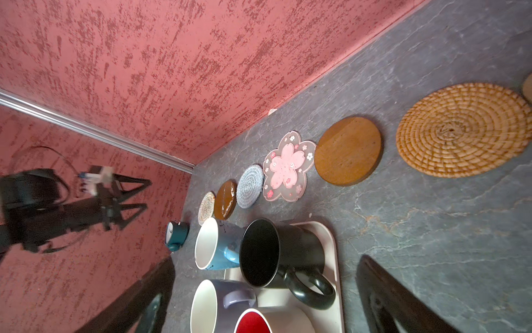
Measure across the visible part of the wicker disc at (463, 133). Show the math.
Real size ≈ 10.6 cm
Edges: (463, 83), (463, 177)
Size in pixels = 177 − 83 = 94 px
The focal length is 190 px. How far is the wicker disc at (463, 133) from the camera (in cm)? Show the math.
Depth = focal length × real size / size in pixels = 190 × 10.6 / 94 = 21.4 cm
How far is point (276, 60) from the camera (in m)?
0.425
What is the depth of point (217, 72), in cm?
46.1
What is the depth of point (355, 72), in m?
0.349
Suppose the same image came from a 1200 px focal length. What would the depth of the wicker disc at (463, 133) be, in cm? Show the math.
Depth = focal length × real size / size in pixels = 1200 × 10.6 / 94 = 135.3 cm
